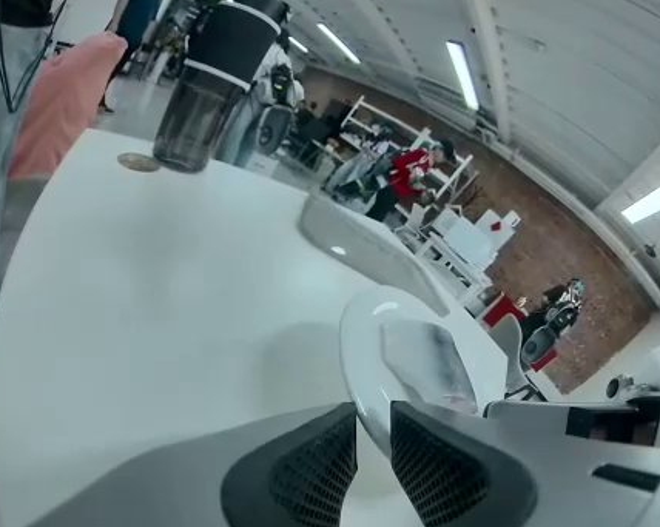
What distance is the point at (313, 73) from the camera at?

About 248.4 inches.

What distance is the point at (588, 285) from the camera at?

About 90.2 inches.

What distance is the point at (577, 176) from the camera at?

About 87.0 inches.

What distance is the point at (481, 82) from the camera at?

About 96.8 inches.

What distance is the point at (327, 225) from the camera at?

About 17.8 inches.

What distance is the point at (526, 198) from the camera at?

About 118.9 inches.

